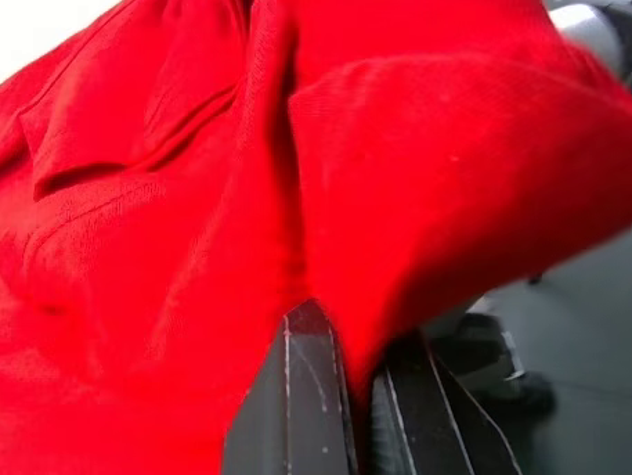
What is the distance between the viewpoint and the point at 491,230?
0.07 metres

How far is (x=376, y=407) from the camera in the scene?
68mm

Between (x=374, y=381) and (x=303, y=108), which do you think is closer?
(x=374, y=381)

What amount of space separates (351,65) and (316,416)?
5.9cm

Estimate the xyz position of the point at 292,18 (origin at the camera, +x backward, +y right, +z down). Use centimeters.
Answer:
(-12.7, -0.6, -5.0)

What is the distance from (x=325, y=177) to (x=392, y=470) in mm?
44

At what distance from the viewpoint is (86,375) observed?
12.8 centimetres

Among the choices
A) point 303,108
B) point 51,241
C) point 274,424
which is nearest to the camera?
point 274,424

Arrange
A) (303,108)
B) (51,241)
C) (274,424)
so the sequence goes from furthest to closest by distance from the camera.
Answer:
(51,241) → (303,108) → (274,424)

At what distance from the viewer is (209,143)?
0.505 ft

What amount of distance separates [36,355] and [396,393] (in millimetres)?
116

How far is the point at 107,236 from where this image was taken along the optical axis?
0.448 feet

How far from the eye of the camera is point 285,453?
59mm

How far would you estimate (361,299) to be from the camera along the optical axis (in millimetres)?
73

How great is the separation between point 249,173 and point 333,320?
0.05 meters

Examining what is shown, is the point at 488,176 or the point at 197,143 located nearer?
the point at 488,176

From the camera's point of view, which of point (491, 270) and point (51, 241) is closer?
point (491, 270)

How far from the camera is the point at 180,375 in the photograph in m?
0.11

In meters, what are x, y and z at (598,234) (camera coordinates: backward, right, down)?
(-0.070, 0.035, 0.000)

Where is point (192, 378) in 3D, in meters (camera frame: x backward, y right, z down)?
(-0.106, -0.025, 0.028)

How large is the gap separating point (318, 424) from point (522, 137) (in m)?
0.04

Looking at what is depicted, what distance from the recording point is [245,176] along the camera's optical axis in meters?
0.11

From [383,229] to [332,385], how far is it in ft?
0.07
